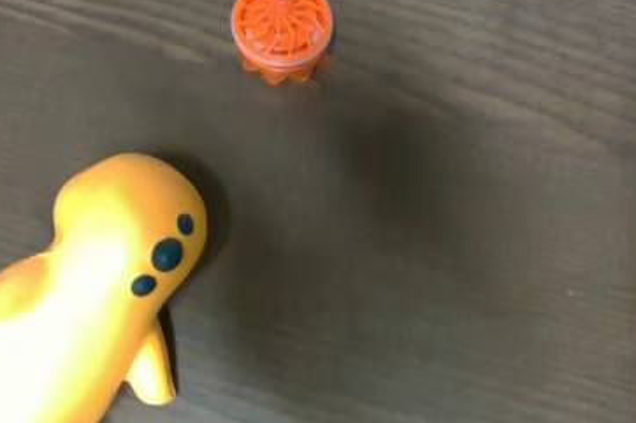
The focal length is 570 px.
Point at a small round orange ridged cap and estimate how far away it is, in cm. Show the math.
Position in the image: (283, 11)
Opposite edges: (235, 37), (332, 21)
Span in pixels = sqrt((332 - 235)^2 + (37 - 21)^2) = 98 px
Real span: about 5.0 cm
Depth = focal length * real span / span in pixels = 570 * 5.0 / 98 = 29.1 cm
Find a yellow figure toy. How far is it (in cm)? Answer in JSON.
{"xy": [64, 336], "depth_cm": 21.2}
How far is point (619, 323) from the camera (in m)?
0.288
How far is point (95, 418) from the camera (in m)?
0.237
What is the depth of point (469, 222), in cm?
29.6
